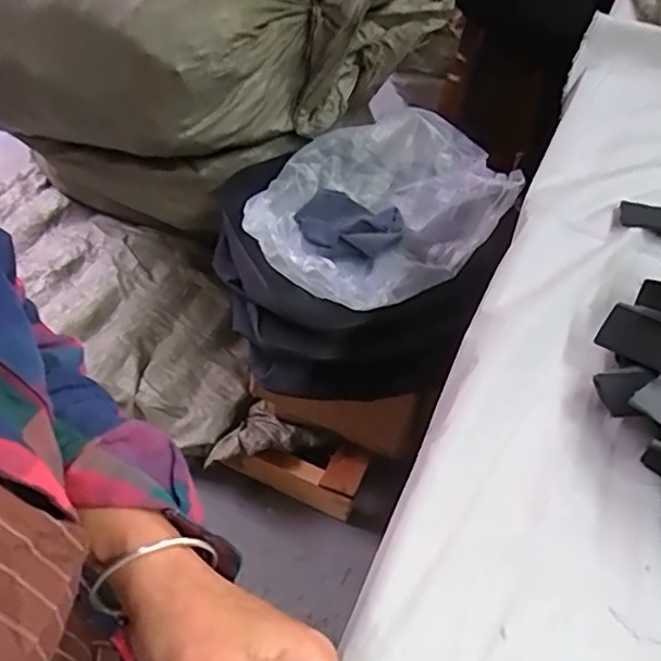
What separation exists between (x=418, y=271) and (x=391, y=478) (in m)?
0.453

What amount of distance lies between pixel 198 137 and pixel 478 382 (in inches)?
30.48

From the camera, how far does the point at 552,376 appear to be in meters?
0.512

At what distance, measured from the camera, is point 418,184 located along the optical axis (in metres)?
1.060

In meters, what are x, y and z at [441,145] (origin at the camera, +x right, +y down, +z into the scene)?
(0.192, -0.319, 1.084)

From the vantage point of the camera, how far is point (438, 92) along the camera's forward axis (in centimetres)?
189.1

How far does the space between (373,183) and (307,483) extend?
0.555 meters

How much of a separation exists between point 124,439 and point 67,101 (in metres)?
0.994

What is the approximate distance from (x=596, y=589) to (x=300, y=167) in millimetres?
821

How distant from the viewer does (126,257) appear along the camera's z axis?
4.958 feet

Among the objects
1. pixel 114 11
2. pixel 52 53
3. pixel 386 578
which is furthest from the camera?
pixel 52 53

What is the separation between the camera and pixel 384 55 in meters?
1.143

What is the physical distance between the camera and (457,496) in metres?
0.441

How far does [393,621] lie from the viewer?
0.381m

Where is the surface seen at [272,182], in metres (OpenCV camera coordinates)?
(-0.095, -0.243, 1.037)

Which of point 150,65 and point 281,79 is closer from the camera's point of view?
point 150,65

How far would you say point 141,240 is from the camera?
5.069 ft

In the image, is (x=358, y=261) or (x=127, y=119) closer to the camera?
(x=358, y=261)

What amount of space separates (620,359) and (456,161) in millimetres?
633

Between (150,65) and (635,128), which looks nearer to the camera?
(635,128)

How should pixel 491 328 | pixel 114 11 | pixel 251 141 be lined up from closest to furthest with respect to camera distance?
pixel 491 328, pixel 114 11, pixel 251 141

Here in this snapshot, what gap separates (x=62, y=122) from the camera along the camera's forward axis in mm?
1193

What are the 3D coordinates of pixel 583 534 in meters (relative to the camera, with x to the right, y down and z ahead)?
(0.172, 0.139, 0.421)
